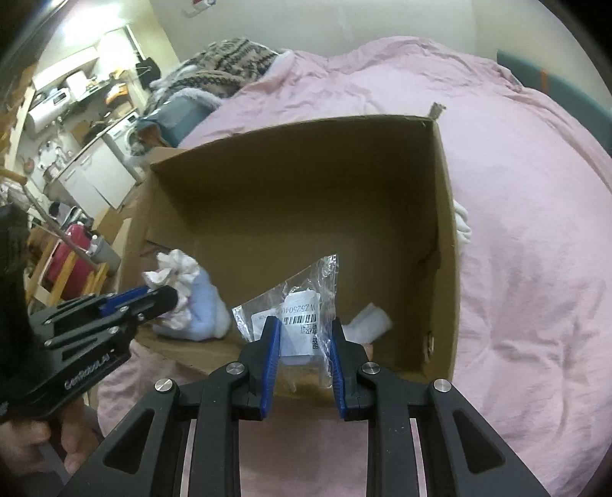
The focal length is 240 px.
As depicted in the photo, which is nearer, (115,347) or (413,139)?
(115,347)

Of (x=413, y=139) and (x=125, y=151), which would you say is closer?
(x=413, y=139)

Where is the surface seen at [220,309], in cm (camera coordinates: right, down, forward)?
(-8.7, 4.6, 23.2)

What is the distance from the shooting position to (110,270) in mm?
1199

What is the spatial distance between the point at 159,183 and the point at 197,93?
499 millimetres

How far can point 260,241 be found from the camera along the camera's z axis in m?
0.259

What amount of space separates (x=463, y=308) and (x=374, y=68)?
4.013 feet

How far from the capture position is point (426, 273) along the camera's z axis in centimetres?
17.5

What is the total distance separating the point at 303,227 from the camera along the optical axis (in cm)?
24.7

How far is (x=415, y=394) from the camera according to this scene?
0.220ft

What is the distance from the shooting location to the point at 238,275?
0.844 feet

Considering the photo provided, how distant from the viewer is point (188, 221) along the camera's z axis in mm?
280

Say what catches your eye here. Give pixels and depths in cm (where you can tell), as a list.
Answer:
- white cloth (461,222): 20.6 cm
- clear plastic bag (302,294)
- box (444,229): 12.3 cm
- red case (78,270)

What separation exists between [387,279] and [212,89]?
730 mm

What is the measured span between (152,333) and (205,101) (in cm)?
65.8

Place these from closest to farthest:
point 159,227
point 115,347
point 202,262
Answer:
point 115,347, point 159,227, point 202,262

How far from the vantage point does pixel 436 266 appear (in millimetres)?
142

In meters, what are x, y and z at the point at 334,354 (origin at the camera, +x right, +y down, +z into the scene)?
(0.012, 0.037, 0.092)
